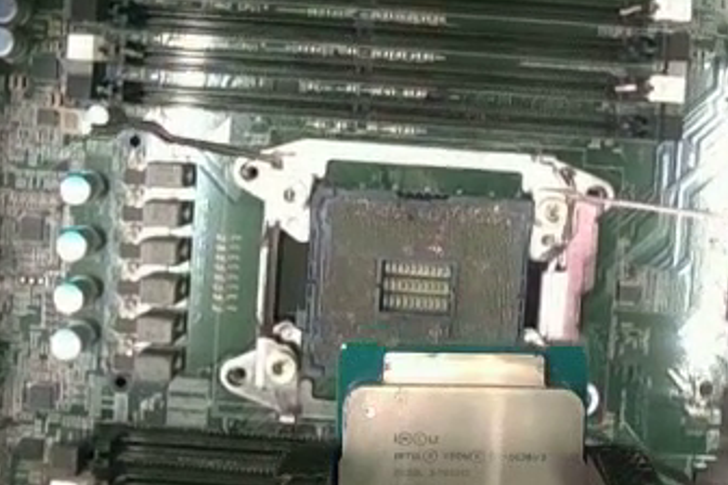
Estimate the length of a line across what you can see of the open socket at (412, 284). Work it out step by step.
Physical span ≈ 8.8 cm
Endpoints: (260, 275), (585, 296)
Span in the image = sqrt((585 - 260)^2 + (296 - 275)^2) = 326 px
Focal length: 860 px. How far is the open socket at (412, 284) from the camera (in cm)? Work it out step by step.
Depth = focal length * physical span / span in the image = 860 * 8.8 / 326 = 23.2 cm
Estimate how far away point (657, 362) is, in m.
0.238
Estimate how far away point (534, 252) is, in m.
0.232
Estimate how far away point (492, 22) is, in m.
0.234
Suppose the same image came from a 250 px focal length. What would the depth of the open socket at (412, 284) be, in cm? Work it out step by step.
Depth = focal length * physical span / span in the image = 250 * 8.8 / 326 = 6.7 cm
